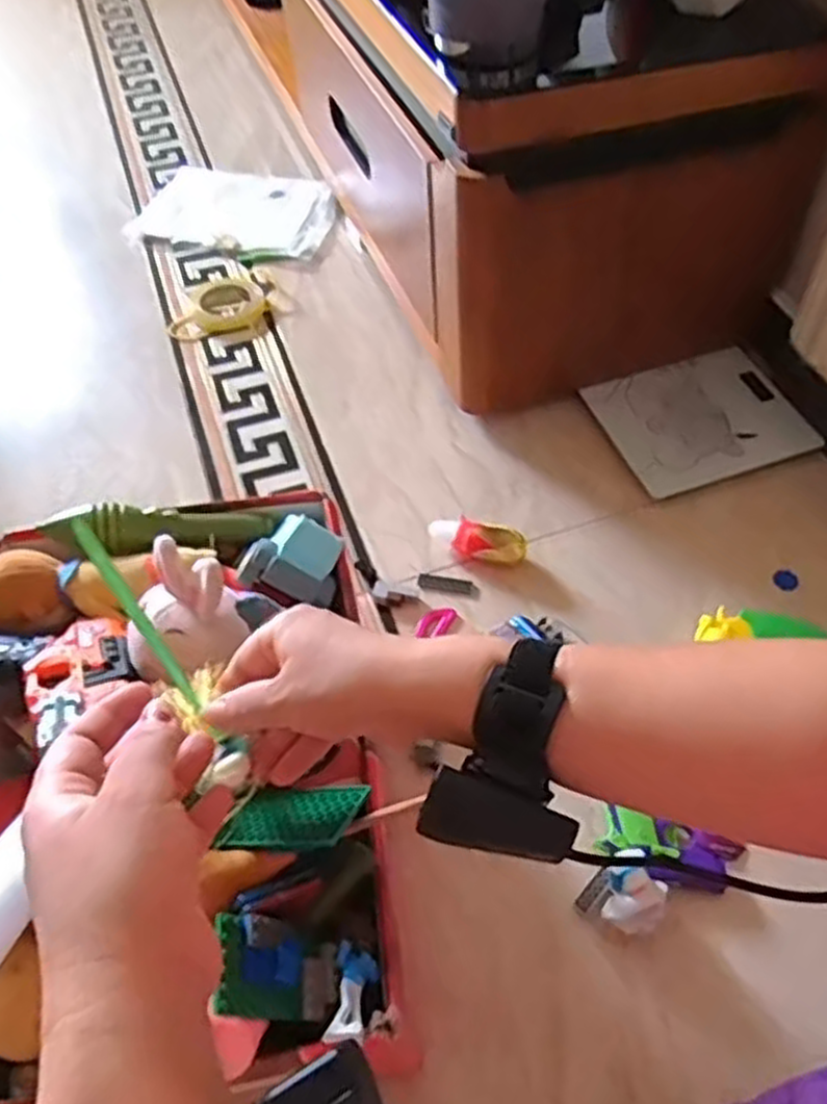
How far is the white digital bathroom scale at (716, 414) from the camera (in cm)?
109.1
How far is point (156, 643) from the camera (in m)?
0.490
